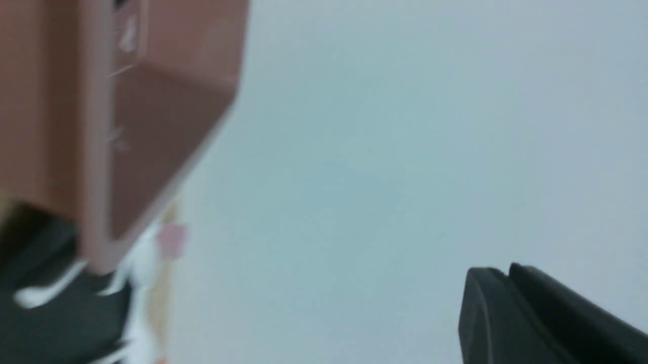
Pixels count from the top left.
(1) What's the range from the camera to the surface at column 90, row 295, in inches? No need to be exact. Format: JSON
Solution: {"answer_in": 16}
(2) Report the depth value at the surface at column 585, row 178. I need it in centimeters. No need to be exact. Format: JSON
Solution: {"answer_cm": 53}
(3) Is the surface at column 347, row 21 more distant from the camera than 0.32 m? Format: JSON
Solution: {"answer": true}
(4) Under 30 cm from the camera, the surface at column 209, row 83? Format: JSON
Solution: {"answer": false}
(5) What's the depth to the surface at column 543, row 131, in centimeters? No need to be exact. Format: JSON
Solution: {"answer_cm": 52}
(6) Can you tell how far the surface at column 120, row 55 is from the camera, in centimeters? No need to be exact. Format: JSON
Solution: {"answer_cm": 37}
